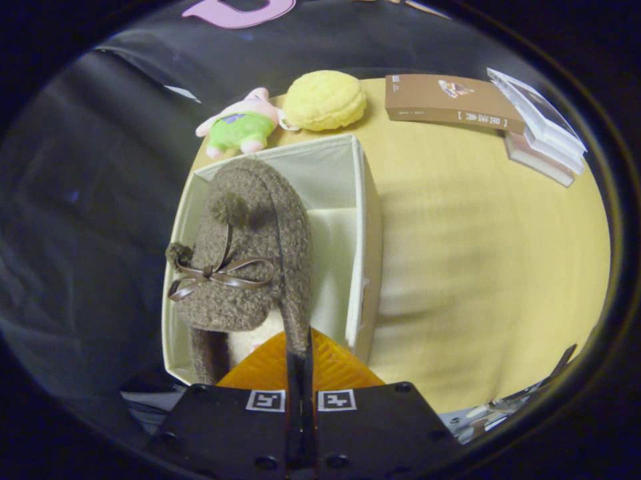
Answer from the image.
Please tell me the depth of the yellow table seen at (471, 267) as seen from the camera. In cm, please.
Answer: 24.7
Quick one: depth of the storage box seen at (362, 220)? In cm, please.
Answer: 14.5
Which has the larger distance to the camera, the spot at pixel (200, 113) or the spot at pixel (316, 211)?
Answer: spot at pixel (200, 113)
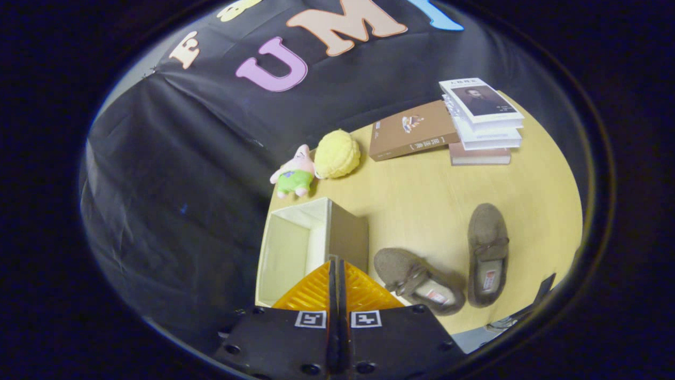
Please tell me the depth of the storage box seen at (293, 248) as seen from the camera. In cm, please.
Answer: 46.9
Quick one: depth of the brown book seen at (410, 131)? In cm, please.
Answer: 44.8
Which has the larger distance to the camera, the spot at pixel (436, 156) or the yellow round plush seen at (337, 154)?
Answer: yellow round plush seen at (337, 154)
